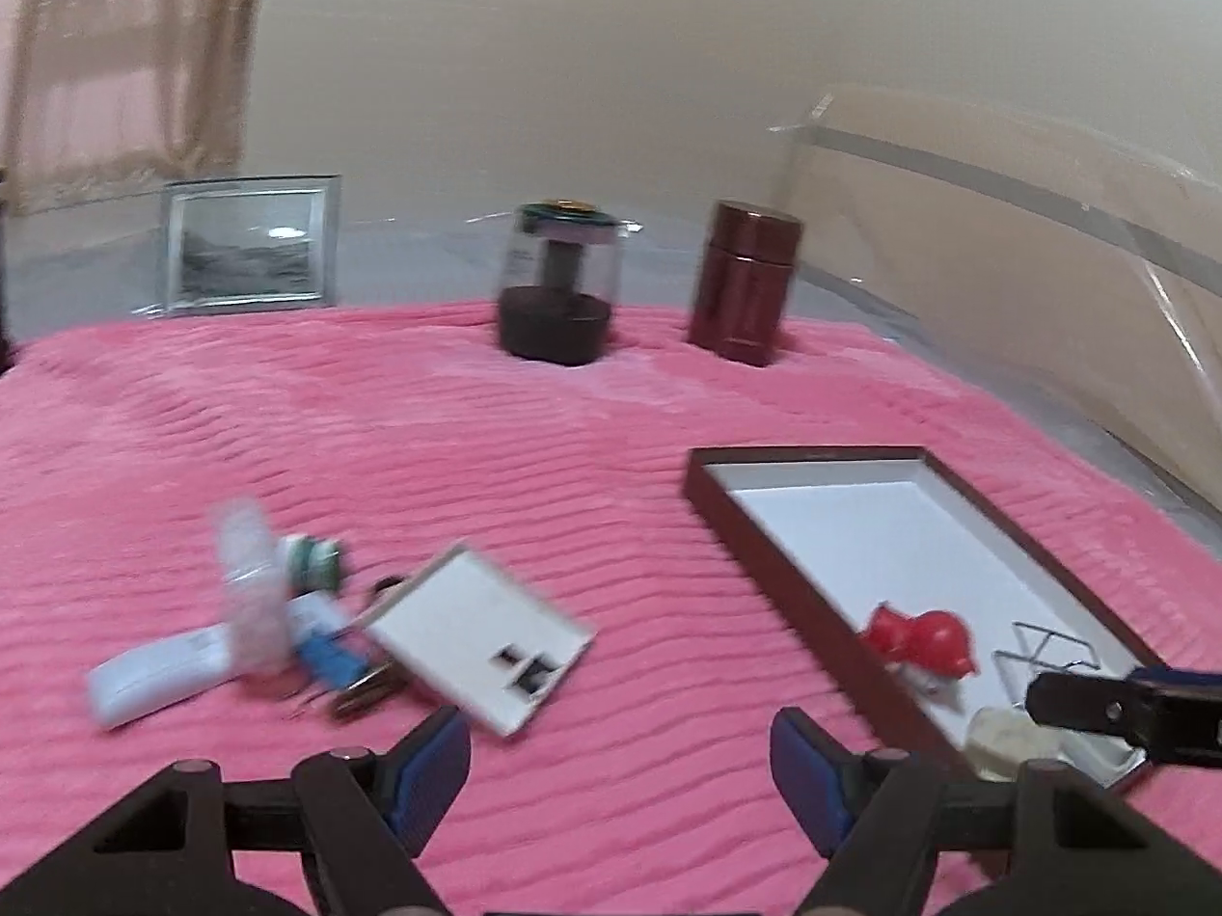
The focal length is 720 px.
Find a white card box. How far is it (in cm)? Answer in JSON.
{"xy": [481, 653], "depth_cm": 33.8}
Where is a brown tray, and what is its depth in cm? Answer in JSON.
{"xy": [834, 503], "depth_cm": 56.0}
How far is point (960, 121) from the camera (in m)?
1.151
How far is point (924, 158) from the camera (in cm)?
124.2
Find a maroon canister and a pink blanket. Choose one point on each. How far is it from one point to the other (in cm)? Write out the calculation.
Maroon canister: at (747, 282), depth ~ 79.2 cm
Pink blanket: at (544, 472), depth ~ 50.3 cm
Offset across the image ~ 32.6 cm
Depth offset = 79.2 - 50.3 = 28.9 cm
Distance = sqrt(offset across the image**2 + depth offset**2) = sqrt(32.6**2 + 28.9**2) = 43.6 cm
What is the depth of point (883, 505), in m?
0.573
